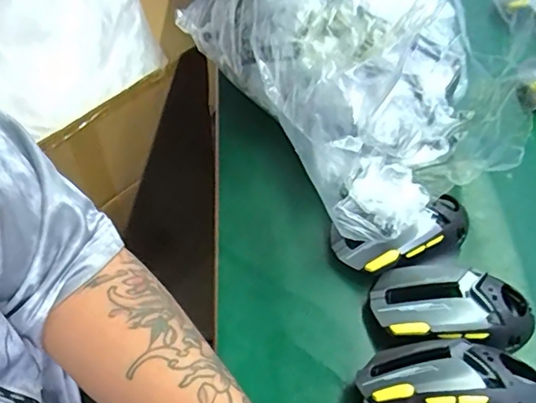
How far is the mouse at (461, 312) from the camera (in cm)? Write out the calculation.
Endpoints: (368, 295), (535, 317)
Physical size ~ 12.7 cm
Size in pixels = sqrt((535 - 368)**2 + (317 - 295)**2) = 168 px
Focal length ~ 530 px
Depth = focal length * physical size / size in pixels = 530 * 12.7 / 168 = 40.1 cm
